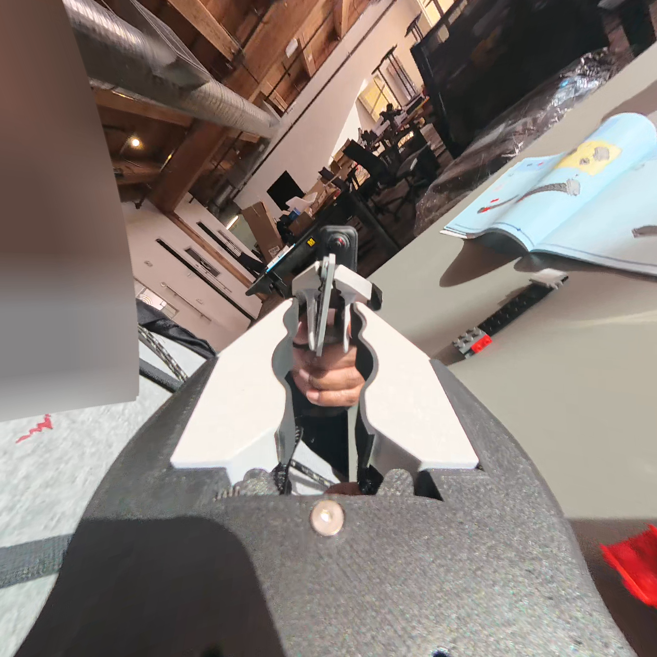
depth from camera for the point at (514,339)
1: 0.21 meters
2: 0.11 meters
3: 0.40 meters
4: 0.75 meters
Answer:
1
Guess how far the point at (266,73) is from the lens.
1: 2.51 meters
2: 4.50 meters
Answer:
2
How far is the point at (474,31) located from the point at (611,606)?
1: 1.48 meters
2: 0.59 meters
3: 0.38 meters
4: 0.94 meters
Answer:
1
